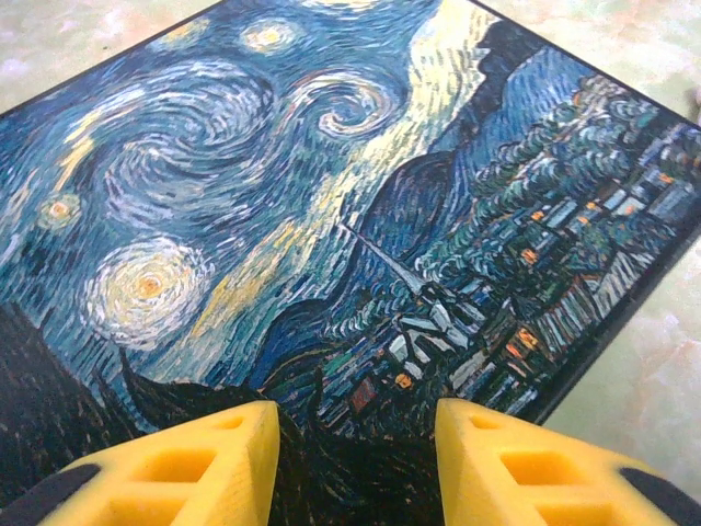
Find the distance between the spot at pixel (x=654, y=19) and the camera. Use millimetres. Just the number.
289

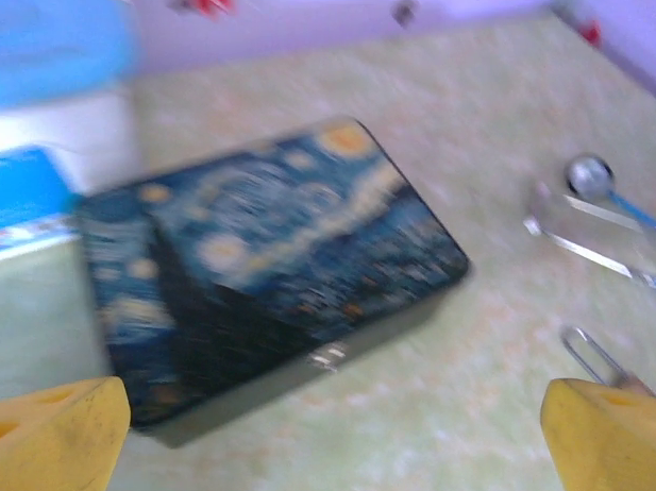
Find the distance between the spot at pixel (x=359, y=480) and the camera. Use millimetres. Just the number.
293

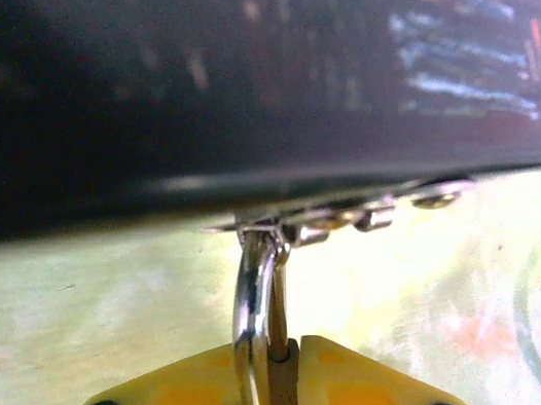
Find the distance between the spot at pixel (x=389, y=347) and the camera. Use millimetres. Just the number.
163

